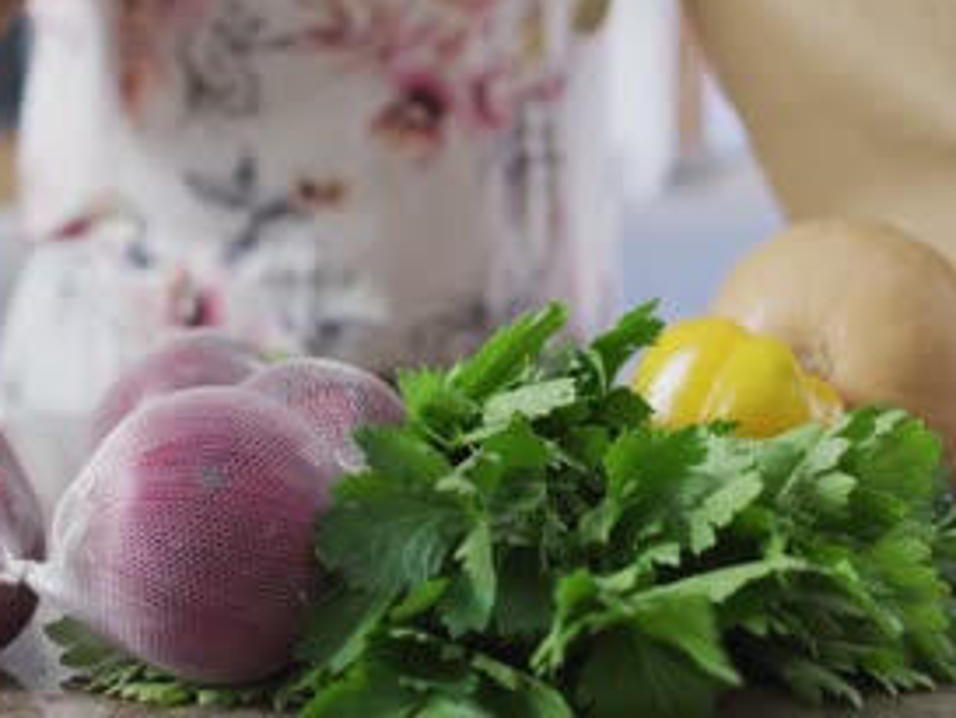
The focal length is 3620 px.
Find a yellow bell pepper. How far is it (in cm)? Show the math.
Position in the image: (730, 380)
Endpoints: (642, 362), (842, 404)
Size in the image = sqrt((842 - 642)^2 + (404 - 362)^2) = 204 px
Physical size ≈ 7.0 cm
Depth = focal length * physical size / size in the image = 3620 * 7.0 / 204 = 124.2 cm
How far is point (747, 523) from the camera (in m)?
1.062
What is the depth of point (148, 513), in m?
1.067
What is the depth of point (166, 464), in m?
1.074
